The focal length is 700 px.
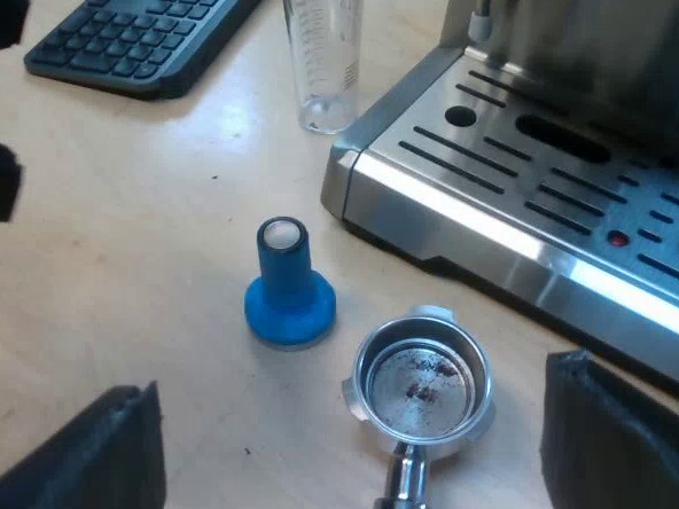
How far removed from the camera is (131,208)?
444 millimetres

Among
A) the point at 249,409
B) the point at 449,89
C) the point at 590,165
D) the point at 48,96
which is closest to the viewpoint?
the point at 249,409

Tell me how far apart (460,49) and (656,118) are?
0.414ft

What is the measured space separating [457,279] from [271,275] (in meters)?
0.119

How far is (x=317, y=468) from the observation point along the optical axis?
1.109 feet

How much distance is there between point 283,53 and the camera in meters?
0.546

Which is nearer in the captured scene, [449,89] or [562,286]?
[562,286]

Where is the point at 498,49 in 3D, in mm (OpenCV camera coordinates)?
(98, -126, 436)

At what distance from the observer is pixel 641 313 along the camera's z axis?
1.087 ft

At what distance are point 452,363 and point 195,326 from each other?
0.490 feet

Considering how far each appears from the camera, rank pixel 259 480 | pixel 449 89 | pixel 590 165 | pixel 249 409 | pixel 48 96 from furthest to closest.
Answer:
pixel 48 96 > pixel 449 89 > pixel 590 165 > pixel 249 409 > pixel 259 480

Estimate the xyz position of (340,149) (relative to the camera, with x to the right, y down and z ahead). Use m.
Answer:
(0.000, -0.060, 0.400)

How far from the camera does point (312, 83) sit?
0.457 meters

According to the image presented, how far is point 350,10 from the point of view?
0.417m

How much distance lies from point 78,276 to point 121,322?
0.045 meters

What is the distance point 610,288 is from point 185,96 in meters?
0.326

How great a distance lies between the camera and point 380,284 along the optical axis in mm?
407

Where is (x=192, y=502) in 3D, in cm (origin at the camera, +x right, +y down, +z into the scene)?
(-6.9, 11.6, 32.8)

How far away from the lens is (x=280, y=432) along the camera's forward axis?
1.147 ft

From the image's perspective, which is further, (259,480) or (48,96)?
(48,96)

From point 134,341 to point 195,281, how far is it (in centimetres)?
4.9

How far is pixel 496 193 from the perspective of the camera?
37.3 cm
